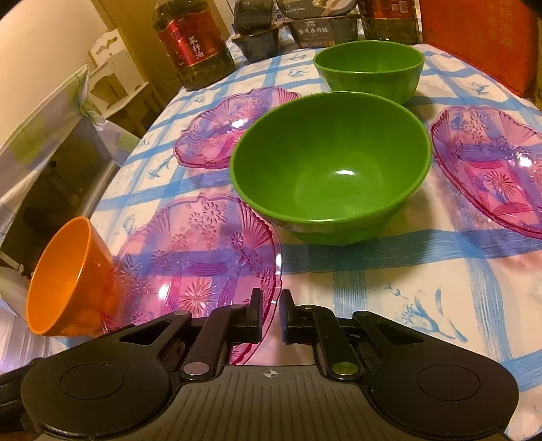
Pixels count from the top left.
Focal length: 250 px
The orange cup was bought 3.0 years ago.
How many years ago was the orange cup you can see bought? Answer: The orange cup was bought 3.0 years ago.
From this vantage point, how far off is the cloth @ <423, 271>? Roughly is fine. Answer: 0.17 metres.
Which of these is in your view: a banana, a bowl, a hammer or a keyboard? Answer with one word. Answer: Bowl
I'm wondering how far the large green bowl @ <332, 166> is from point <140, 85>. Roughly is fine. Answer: 1.74 metres.
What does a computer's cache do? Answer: Keeps frequently used data quickly accessible
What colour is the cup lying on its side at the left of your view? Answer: Orange
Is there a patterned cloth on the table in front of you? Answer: Yes, a white and blue patterned cloth covers the table.
